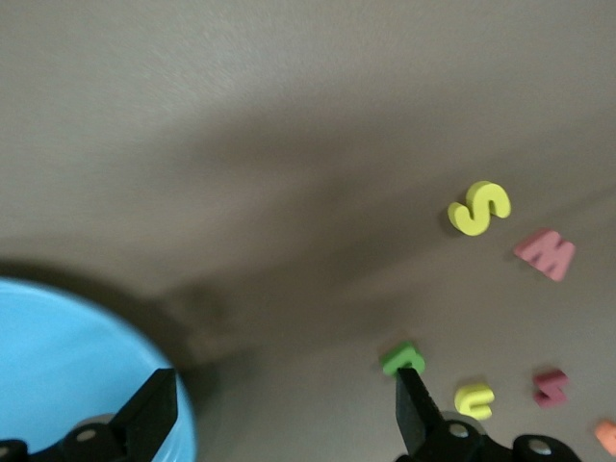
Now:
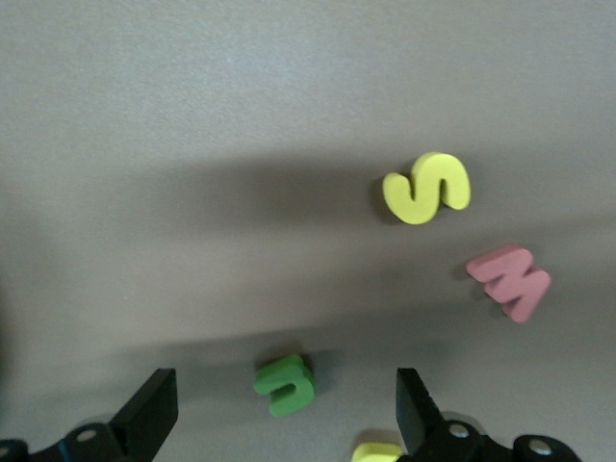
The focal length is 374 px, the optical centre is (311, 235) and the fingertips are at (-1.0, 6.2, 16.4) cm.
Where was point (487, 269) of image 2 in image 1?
[529, 251]
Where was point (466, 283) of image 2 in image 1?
[515, 262]
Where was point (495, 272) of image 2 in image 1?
[535, 252]
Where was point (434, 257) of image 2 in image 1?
[491, 251]
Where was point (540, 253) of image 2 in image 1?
[563, 229]
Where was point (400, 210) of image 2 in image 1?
[465, 228]
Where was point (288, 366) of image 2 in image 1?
[405, 350]
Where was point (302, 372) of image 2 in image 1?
[415, 352]
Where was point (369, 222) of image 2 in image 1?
[442, 240]
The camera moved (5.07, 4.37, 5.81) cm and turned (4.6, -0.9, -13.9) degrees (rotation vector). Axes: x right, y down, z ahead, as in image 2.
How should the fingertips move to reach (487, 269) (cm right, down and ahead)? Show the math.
In image 1: (529, 251)
Lens distortion: small
Corrected for the turn = (529, 251) rotated by (-4.6, 0.9, 13.9) degrees = (526, 335)
Disparity in y = 335 - 269 = 66 px
Pixels from centre = 335 - 235 = 100 px
Depth = (focal length × move down - pixels from centre × move ahead) / disparity = (374 × 4.37 - 100 × 5.81) / 66 = (1634.38 - 581) / 66 = 1053.38 / 66 = 16.0 cm
Right of the camera = (x - centre x) × depth / focal length = (487 - 311) × 16.0 / 374 = 7.5 cm
Down from the camera = (y - centre y) × depth / focal length = (269 - 235) × 16.0 / 374 = 1.5 cm
From the fingertips = (right, down, depth) - fingertips = (7.5, 1.5, 16.0) - (-1.0, 6.2, 16.4) = (8.5, -4.7, -0.4) cm
Between the fingers? no
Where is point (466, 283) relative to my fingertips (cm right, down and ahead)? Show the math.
In image 1: (515, 262)
Lens distortion: small
Corrected for the turn = (515, 262) rotated by (-4.6, 0.9, 13.9) degrees = (509, 343)
Disparity in y = 343 - 283 = 60 px
Pixels from centre = 343 - 235 = 108 px
Depth = (focal length × move down - pixels from centre × move ahead) / disparity = (374 × 4.37 - 108 × 5.81) / 60 = (1634.38 - 627.48) / 60 = 1006.9 / 60 = 16.8 cm
Right of the camera = (x - centre x) × depth / focal length = (466 - 311) × 16.8 / 374 = 7.0 cm
Down from the camera = (y - centre y) × depth / focal length = (283 - 235) × 16.8 / 374 = 2.2 cm
From the fingertips = (right, down, depth) - fingertips = (7.0, 2.2, 16.8) - (-1.0, 6.2, 16.4) = (8.0, -4.0, 0.4) cm
Between the fingers? no
